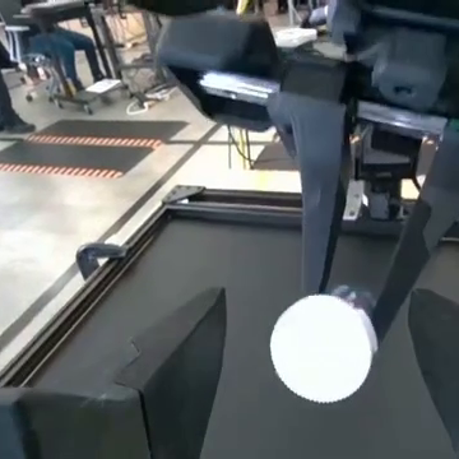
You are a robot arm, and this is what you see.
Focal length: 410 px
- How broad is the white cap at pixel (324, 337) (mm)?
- 26 millimeters
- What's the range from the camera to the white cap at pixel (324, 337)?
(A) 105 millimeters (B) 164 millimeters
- A
